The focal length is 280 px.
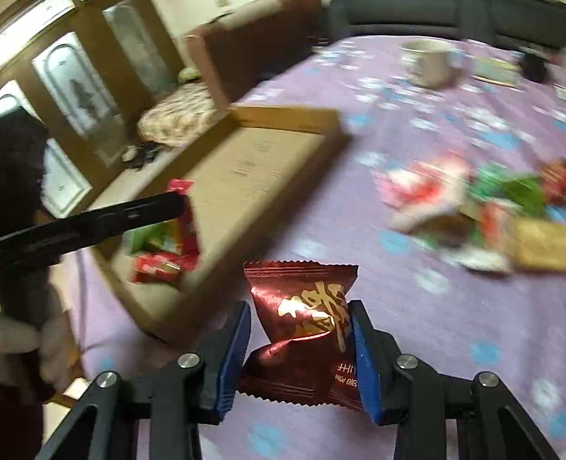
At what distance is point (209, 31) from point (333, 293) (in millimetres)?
1436

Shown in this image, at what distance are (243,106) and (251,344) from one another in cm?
33.7

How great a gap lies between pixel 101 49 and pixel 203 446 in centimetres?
335.6

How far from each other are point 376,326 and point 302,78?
47.6 cm

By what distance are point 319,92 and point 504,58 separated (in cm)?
39.5

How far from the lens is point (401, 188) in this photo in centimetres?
22.5

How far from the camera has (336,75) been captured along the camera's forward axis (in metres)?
0.454

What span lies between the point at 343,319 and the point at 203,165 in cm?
34.4

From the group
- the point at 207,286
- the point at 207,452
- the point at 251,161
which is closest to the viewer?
the point at 207,452

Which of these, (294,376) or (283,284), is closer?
(294,376)

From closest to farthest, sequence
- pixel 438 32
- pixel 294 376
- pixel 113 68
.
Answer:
pixel 294 376
pixel 438 32
pixel 113 68

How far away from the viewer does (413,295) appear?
0.175m

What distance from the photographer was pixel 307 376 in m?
0.092

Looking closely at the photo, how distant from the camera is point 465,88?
0.973ft

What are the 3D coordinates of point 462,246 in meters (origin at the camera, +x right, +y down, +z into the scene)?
(0.133, 0.011, 0.179)

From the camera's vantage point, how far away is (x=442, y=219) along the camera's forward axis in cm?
17.8

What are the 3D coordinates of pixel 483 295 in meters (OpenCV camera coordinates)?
(0.136, 0.044, 0.153)

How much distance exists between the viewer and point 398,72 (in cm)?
40.2

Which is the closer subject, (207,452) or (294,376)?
(294,376)

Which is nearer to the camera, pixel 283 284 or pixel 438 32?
pixel 283 284

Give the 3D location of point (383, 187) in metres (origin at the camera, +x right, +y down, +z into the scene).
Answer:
(0.092, -0.040, 0.245)

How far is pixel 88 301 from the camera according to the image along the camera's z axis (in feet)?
0.942

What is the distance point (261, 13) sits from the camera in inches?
47.18
